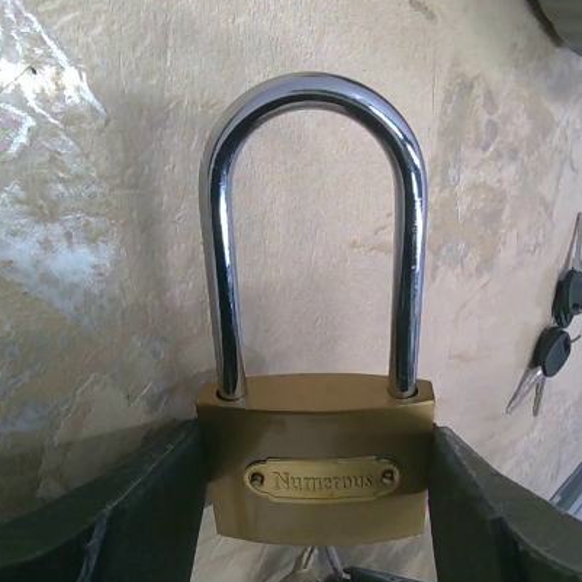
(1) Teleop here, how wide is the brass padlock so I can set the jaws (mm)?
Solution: 46 mm
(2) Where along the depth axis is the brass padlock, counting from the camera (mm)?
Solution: 138 mm
